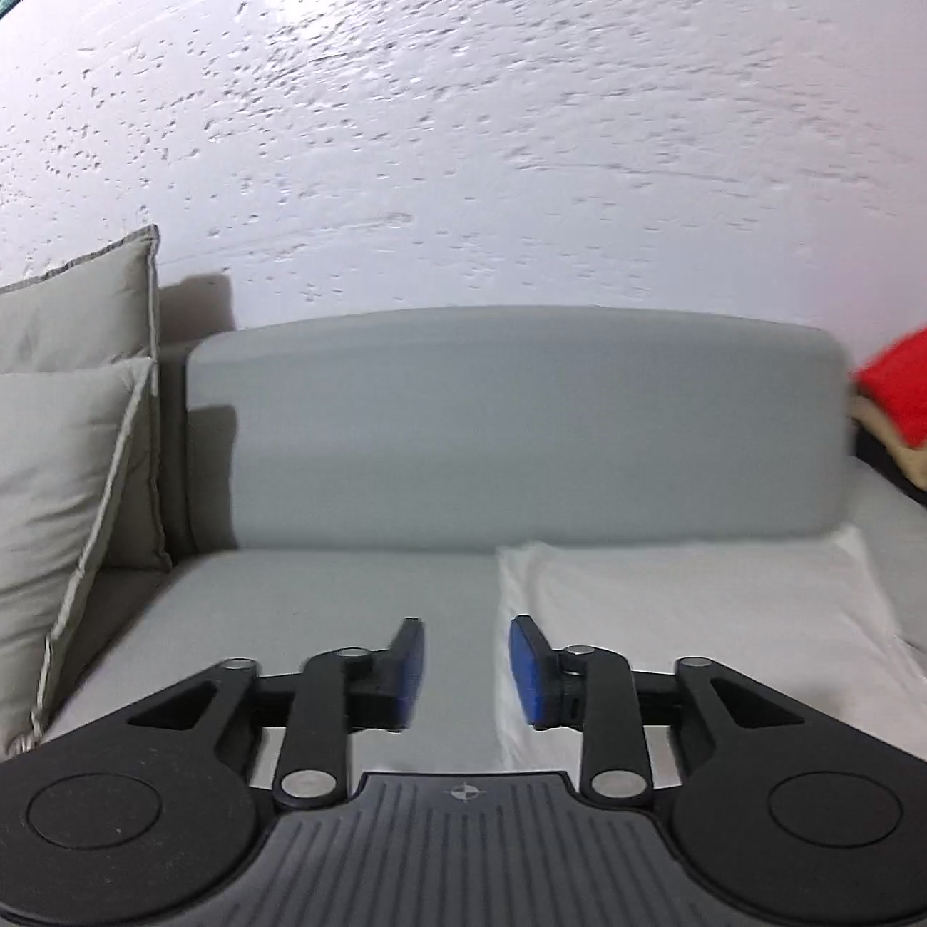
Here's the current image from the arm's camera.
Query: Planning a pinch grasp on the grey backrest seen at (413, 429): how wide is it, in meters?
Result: 0.264 metres.
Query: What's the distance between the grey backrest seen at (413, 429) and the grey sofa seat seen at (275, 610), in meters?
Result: 0.245 metres.
